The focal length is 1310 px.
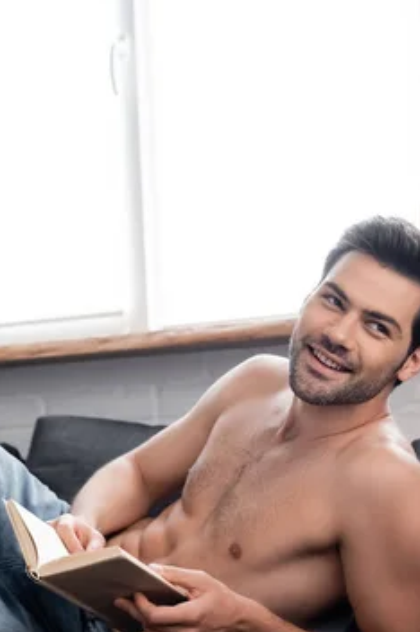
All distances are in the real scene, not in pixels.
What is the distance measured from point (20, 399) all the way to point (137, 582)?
153 cm

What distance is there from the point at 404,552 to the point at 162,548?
482 millimetres

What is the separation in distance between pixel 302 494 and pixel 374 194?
3.37 feet

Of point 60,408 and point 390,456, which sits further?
point 60,408

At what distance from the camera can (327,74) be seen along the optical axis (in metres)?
2.76

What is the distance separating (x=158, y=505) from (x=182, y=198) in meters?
0.95

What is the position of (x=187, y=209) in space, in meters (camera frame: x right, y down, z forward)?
(-0.05, -0.24, 2.93)

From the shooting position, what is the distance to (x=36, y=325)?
3109 mm

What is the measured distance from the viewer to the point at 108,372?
2885 millimetres

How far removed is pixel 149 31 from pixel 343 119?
1.83 ft

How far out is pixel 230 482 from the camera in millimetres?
1983

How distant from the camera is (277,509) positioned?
1.84 m

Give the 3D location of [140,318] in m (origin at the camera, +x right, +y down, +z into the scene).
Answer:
(-0.15, 0.01, 2.94)

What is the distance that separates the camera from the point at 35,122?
3.18m

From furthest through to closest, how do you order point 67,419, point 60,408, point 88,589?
point 60,408
point 67,419
point 88,589

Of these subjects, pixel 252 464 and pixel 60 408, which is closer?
pixel 252 464

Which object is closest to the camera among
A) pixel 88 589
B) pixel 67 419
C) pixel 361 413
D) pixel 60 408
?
pixel 88 589

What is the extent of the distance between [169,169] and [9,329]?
562 millimetres

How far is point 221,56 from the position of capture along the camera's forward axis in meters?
2.92

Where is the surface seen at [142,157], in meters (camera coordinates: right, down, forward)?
(-0.15, -0.36, 2.98)

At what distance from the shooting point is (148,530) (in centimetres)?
206

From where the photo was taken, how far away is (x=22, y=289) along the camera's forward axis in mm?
3169

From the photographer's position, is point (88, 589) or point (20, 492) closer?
point (88, 589)
